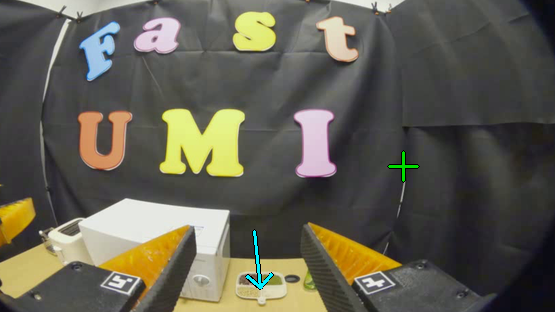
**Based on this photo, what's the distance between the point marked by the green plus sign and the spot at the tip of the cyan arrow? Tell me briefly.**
Looks like 0.839 meters.

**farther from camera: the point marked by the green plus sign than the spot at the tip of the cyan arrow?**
yes

